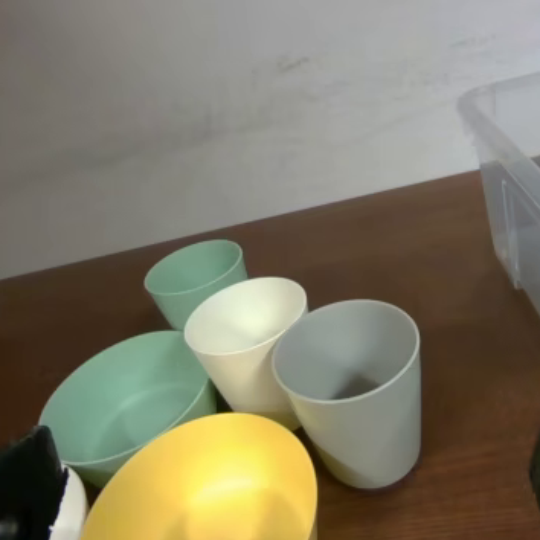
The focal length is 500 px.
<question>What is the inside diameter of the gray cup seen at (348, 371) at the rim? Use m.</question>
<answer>0.07</answer>
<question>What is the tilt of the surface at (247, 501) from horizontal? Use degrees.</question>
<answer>6</answer>
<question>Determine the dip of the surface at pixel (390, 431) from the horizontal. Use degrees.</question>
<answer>79</answer>
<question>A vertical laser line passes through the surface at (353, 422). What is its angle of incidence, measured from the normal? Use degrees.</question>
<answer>81</answer>
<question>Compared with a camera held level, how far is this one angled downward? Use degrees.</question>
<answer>28</answer>
